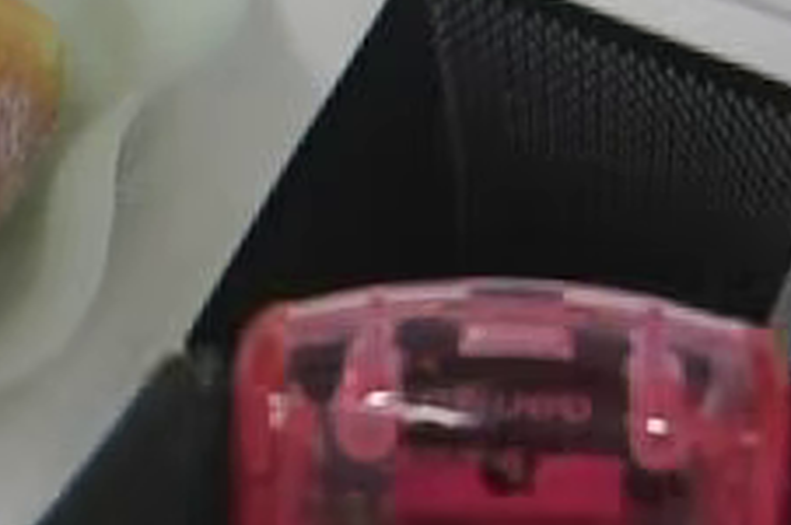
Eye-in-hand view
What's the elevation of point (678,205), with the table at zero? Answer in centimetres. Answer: about 6.4 centimetres
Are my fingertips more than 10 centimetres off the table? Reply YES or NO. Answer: YES
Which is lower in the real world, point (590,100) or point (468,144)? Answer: point (468,144)
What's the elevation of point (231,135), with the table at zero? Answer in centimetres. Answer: about 0.0 centimetres
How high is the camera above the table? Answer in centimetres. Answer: about 32.5 centimetres
